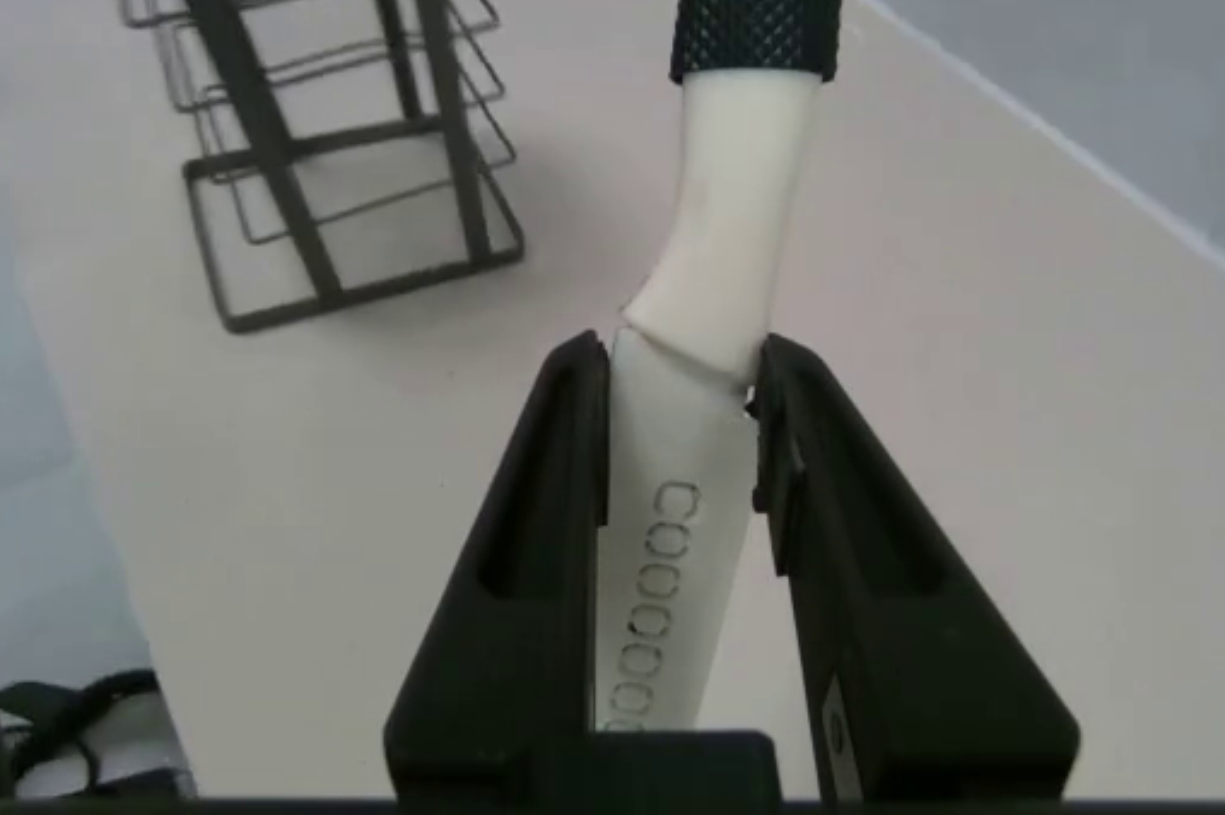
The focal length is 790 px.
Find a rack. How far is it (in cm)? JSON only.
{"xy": [271, 160], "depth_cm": 30.3}
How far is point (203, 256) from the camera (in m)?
0.36
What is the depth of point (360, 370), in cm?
33.2
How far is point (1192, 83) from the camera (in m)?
0.44
